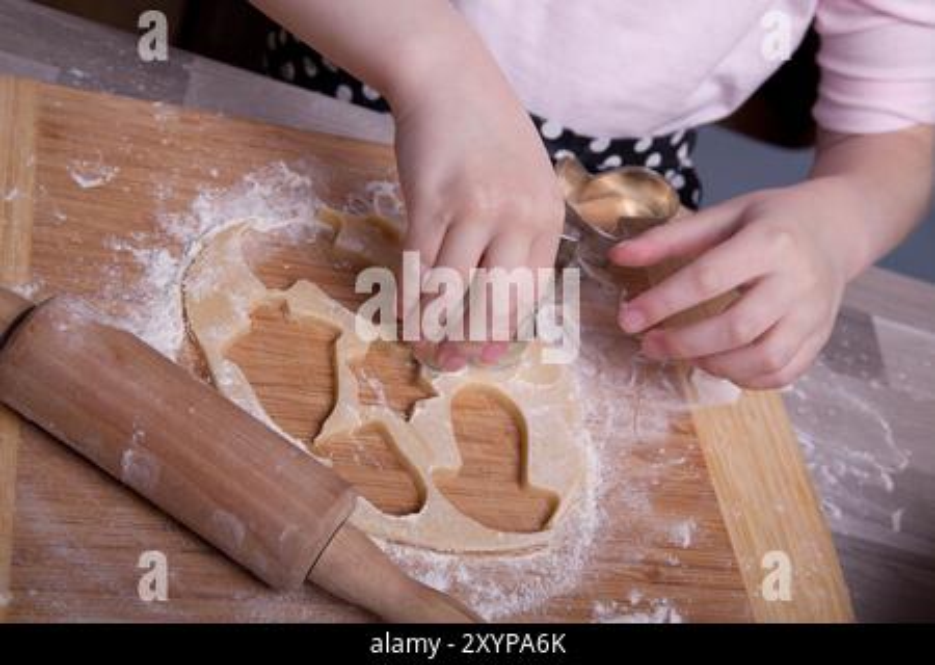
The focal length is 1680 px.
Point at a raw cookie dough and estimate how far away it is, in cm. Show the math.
Position in the image: (429, 420)
Endpoints: (196, 258), (566, 508)
Apparent size = √((566 - 196)² + (508 - 258)²) = 447 px
Real size ≈ 23.0 cm
Distance = focal length · real size / apparent size = 1680 · 23.0 / 447 = 86.4 cm
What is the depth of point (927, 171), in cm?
106.6
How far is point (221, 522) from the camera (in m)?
0.753
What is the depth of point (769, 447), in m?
0.935
